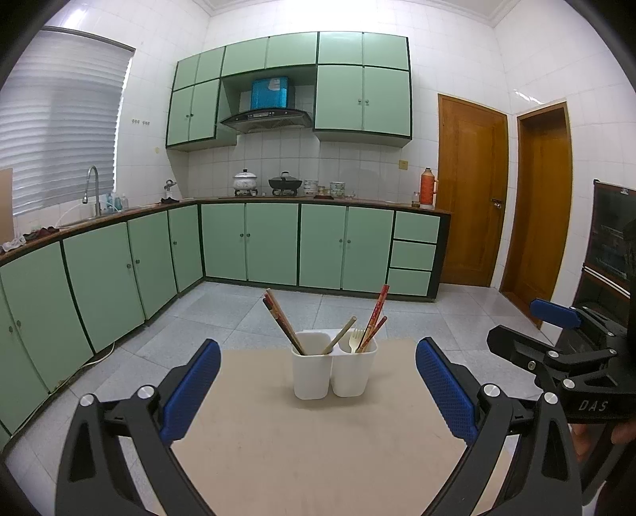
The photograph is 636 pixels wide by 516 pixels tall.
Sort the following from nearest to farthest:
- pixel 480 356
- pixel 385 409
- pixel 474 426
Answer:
pixel 474 426
pixel 385 409
pixel 480 356

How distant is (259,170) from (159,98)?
1.361 meters

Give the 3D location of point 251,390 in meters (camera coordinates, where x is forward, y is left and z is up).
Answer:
(0.426, 0.129, -0.237)

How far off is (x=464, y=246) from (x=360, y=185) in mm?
1238

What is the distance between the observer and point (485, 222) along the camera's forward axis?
2.047 m

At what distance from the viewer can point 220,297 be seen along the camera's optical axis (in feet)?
6.118

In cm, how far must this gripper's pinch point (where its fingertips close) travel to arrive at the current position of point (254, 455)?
31.4

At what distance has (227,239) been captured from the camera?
197.5cm

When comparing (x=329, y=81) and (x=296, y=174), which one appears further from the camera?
(x=296, y=174)

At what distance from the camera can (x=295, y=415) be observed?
379 millimetres

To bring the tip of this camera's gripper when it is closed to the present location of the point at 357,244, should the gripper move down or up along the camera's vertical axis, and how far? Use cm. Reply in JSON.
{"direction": "up", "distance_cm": 22.8}

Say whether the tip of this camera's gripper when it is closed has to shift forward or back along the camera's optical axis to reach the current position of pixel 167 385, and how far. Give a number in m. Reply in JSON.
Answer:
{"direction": "back", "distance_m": 0.054}

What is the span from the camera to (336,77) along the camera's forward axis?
1483mm

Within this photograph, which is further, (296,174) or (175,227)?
(296,174)

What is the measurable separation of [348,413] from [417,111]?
8.049 feet

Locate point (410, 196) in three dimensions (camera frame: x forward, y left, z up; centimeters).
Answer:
(211.2, -88.2, 69.8)

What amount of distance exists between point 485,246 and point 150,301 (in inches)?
119.70

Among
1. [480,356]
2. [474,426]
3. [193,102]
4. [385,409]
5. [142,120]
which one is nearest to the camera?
[474,426]

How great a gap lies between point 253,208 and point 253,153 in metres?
0.772

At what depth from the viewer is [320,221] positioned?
1816 millimetres

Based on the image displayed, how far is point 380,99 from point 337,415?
6.547 feet

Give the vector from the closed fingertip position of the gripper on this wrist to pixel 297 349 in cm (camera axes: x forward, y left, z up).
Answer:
(28.0, 3.5, -10.5)

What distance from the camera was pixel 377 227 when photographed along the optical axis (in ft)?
5.787

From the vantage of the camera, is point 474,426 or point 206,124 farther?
point 206,124

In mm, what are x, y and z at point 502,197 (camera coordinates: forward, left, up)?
(1923, -1931, 756)

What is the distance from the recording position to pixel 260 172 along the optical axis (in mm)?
2242

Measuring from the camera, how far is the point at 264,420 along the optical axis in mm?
360
